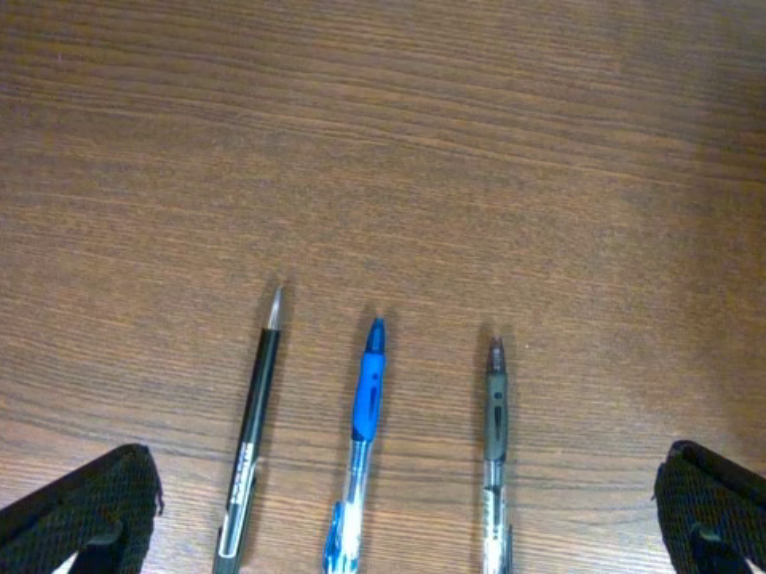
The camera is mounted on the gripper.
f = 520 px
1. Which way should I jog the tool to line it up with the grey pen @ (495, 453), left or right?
Right!
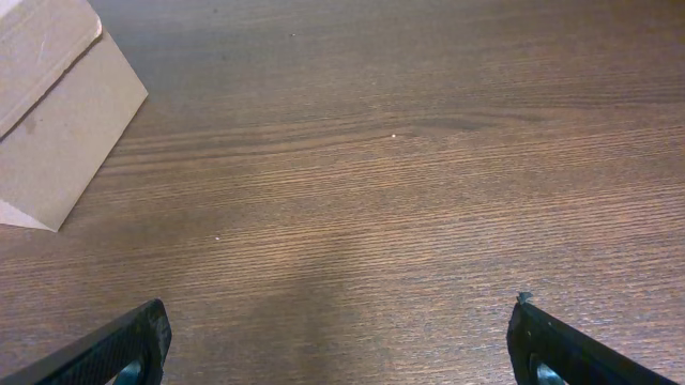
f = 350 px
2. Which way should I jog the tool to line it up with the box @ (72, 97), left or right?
Left!
